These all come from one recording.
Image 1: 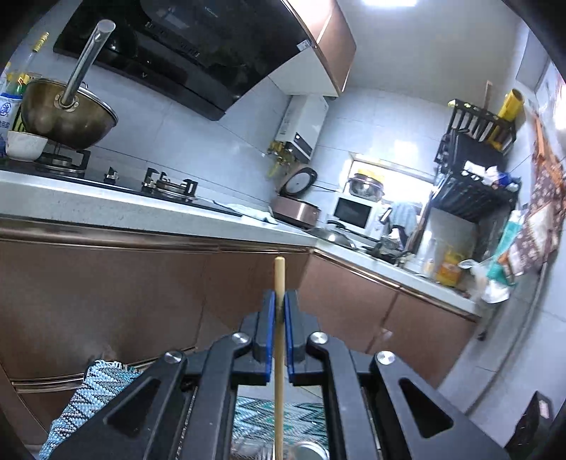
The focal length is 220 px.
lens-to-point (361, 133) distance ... 149.3 cm
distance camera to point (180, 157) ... 88.5 cm
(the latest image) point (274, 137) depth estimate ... 135.0 cm
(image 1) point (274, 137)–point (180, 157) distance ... 69.4 cm
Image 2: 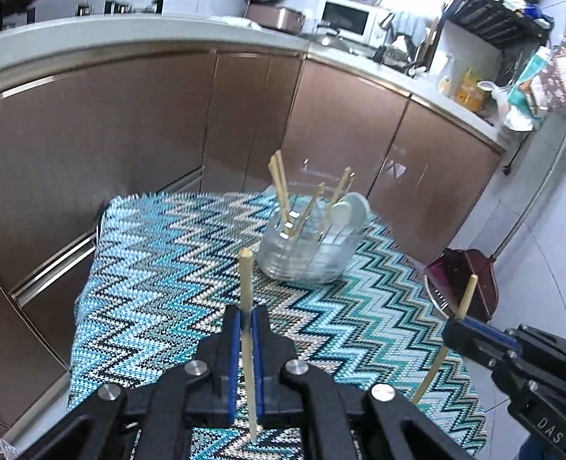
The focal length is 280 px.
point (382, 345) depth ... 38.5 cm
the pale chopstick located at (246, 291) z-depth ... 11.5 cm
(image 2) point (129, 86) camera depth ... 37.1 cm
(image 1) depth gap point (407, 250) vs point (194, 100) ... 41.8 cm
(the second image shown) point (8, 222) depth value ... 25.4 cm
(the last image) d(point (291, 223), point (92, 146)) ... 33.9 cm
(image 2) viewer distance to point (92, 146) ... 35.9 cm
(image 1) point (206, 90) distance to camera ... 72.7 cm
